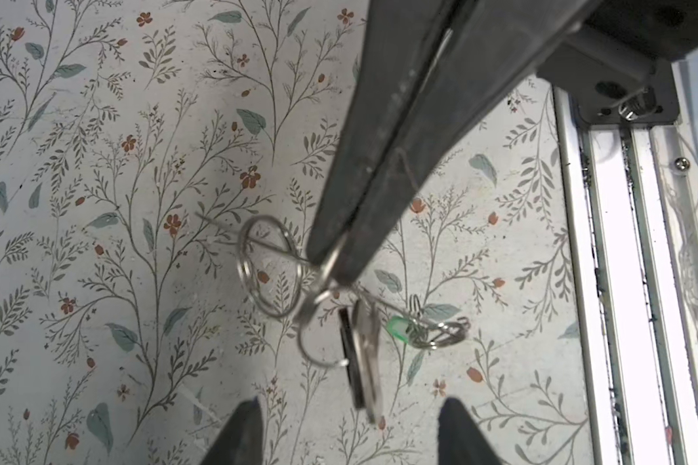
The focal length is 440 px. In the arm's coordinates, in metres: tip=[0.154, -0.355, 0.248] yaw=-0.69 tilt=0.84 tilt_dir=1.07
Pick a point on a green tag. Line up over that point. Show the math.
Green tag: pixel (396, 330)
Where the gripper would land: (410, 372)
Offset right in the image ~ -0.007 m
Offset up in the image ~ 0.026 m
Image right, in the arm's axes = (cos(yaw), sin(yaw)) = (cos(-0.69), sin(-0.69)) = (0.771, -0.637)
Image up, in the arm's axes = (-sin(yaw), cos(yaw)) = (0.637, 0.771)
Move = offset right * image right + offset up * image up = -0.007 * (0.771, -0.637) + 0.026 * (0.637, 0.771) = (0.011, 0.025) m
New position = tip + move = (0.154, -0.355) + (0.011, 0.025) = (0.165, -0.330) m
Length of the move = sqrt(0.011**2 + 0.025**2) = 0.027 m
Already lined up (within 0.02 m)? 0.027 >= 0.02, so no
